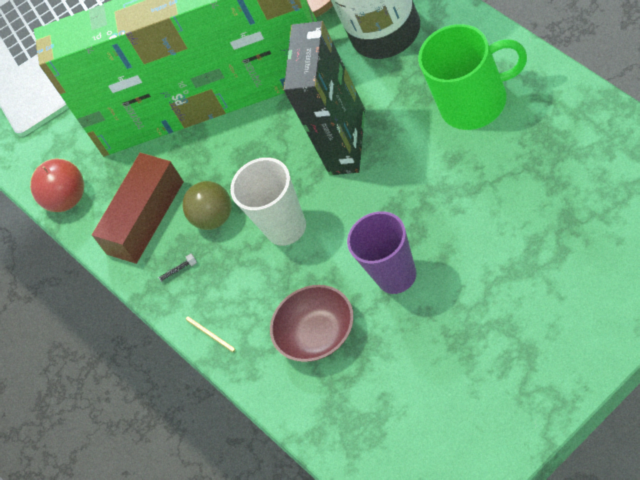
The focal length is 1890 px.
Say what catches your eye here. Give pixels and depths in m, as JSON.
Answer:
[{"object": "box", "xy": [166, 63], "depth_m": 2.189}]

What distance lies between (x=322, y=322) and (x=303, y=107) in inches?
9.33

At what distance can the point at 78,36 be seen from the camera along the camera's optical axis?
2.156 metres

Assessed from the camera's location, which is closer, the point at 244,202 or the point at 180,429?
the point at 244,202

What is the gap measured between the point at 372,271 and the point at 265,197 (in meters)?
0.192

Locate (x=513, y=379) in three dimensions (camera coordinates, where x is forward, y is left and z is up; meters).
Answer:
(1.973, -0.202, -0.146)

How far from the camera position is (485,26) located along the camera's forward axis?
7.322ft

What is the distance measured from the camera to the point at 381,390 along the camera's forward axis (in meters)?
2.014

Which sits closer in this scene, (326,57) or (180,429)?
(326,57)

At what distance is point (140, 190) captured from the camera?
220.1cm

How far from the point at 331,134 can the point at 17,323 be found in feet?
3.777

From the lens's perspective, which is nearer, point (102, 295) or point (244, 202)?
point (244, 202)

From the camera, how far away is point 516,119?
7.045ft

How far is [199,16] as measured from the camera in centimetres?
213.6

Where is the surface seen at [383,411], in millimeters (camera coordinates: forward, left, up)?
(2000, -67, -182)

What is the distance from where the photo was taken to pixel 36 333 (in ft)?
10.134

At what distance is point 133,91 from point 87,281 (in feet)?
3.094

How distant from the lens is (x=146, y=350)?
300.5 cm
